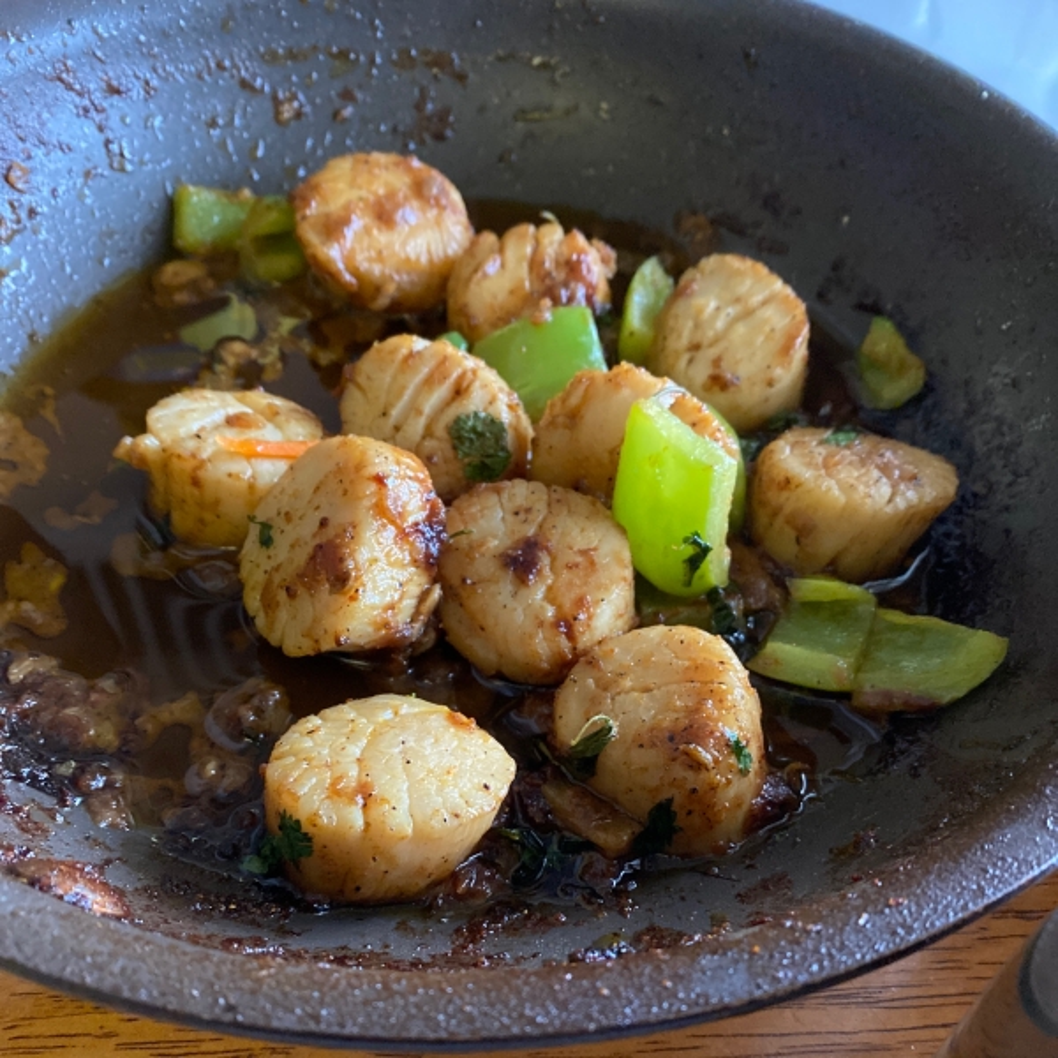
Work out how far the green bell pepper chunk at (674, 501) is from the scallop at (383, 796).

7.7 cm

What's your best estimate of how long the orange carrot sliver is?

1.8 cm

Give your best guess for how wide the orange carrot sliver is.

0.3 cm

I'd like to know which is nearer the camera: the scallop at (383, 796) or the orange carrot sliver.

the scallop

How wide do my fingers need to spread to hold the green bell pepper chunk at (674, 501)?

2.2 cm

How much is the width of the scallop at (383, 796)?

4.1 cm

